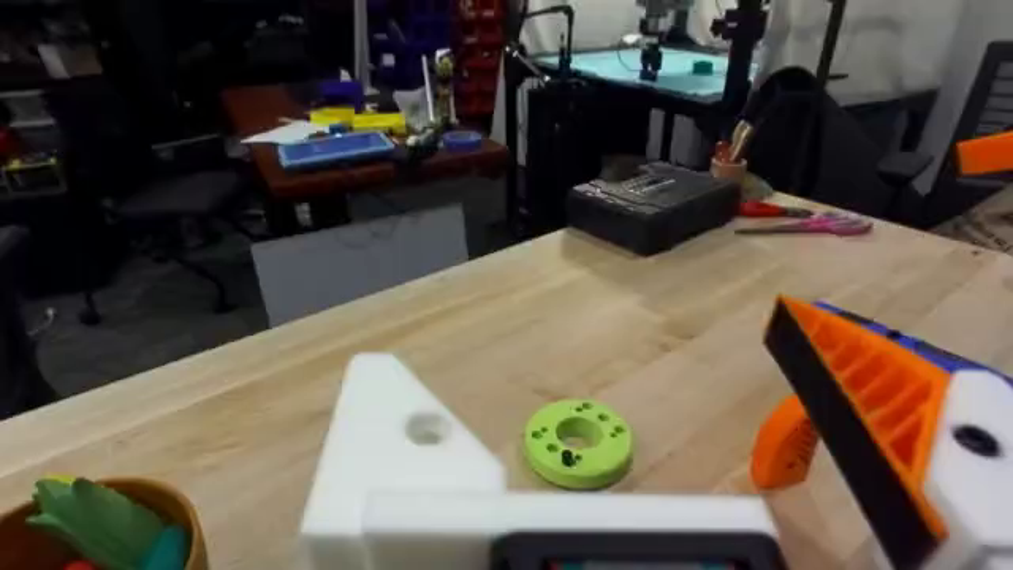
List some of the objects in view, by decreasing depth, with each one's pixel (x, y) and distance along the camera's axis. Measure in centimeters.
- black office chair: [146, 192]; 248.3 cm
- yellow box: [320, 116]; 193.9 cm
- yellow box: [390, 122]; 188.8 cm
- blue tape roll: [462, 140]; 171.4 cm
- white board: [306, 274]; 161.8 cm
- black office chair: [804, 143]; 161.7 cm
- black office chair: [988, 110]; 157.8 cm
- blue tablet: [309, 154]; 152.4 cm
- pencil cup: [735, 171]; 98.2 cm
- pink scissors: [827, 222]; 87.8 cm
- black box: [649, 212]; 78.9 cm
- green round disc: [575, 444]; 48.7 cm
- green plastic leaf: [128, 523]; 31.7 cm
- green plastic leaf: [56, 497]; 30.8 cm

